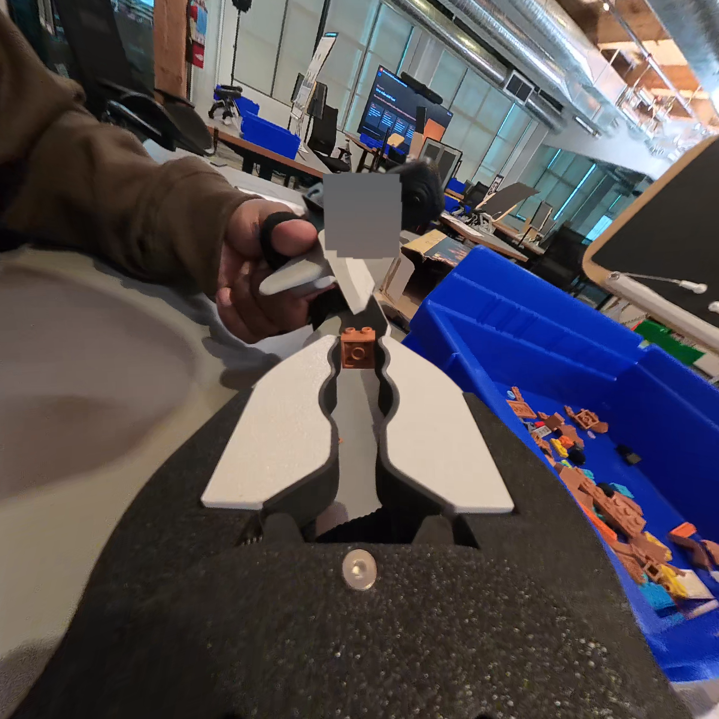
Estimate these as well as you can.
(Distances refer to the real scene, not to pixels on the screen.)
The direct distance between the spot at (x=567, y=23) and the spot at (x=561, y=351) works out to 623 cm.
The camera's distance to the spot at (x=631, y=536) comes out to 20 cm.
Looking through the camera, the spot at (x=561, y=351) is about 30 cm away.
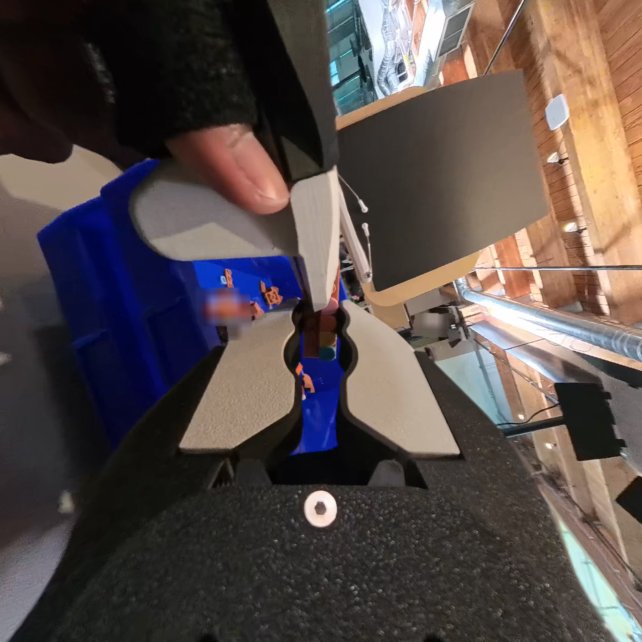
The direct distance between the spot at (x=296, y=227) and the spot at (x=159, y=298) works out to 8 cm.
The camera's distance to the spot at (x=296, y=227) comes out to 8 cm.
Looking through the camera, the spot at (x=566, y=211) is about 349 cm away.
